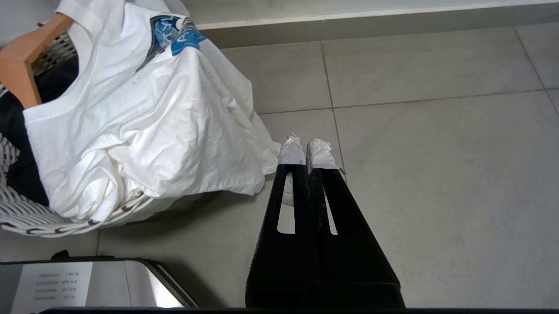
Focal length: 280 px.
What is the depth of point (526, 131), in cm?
72.6
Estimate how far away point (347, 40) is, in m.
0.838
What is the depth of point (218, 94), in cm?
38.1
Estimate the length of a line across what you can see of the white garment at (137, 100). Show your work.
Real size ≈ 32.1 cm
Opposite edges: (25, 120), (248, 81)
Apparent size = sqrt((248 - 25)^2 + (120 - 81)^2) = 226 px
